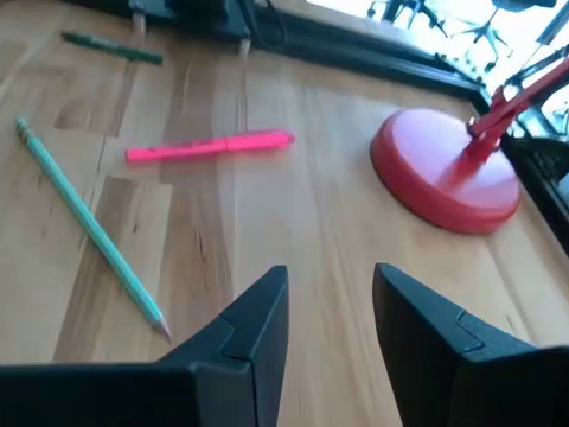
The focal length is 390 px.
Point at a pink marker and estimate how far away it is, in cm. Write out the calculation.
Location: (210, 145)
Endpoints: (125, 155), (293, 137)
Span in the image = √((293 − 125)² + (155 − 137)²) = 169 px
Real span ≈ 13.4 cm
Distance = focal length × real span / span in the image = 390 × 13.4 / 169 = 30.9 cm
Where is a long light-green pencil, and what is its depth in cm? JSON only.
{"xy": [98, 234], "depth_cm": 23.0}
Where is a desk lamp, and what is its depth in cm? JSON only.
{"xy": [446, 184], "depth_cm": 32.7}
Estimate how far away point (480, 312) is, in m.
0.286
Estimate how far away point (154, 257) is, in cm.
23.4
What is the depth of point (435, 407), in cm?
6.8
